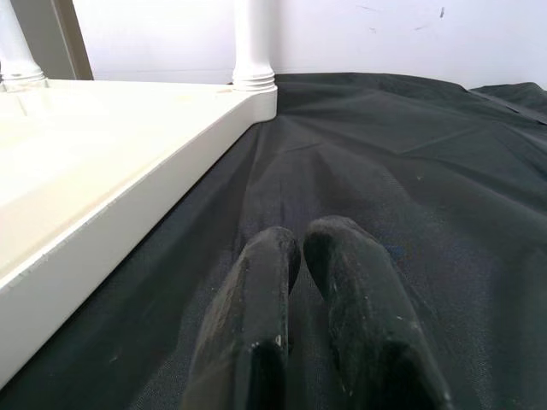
Depth comparison of point (479,360) and point (113,312): the farther is point (113,312).
In this photo, of point (503,247) and point (435,151), the one closer to the camera is point (503,247).
Point (152,20) has a depth from the camera of 18.6 inches.
The scene depth at point (445,84) is 17.2 inches.
Seen from the camera, point (331,73) lies at a depth of 17.8 inches.
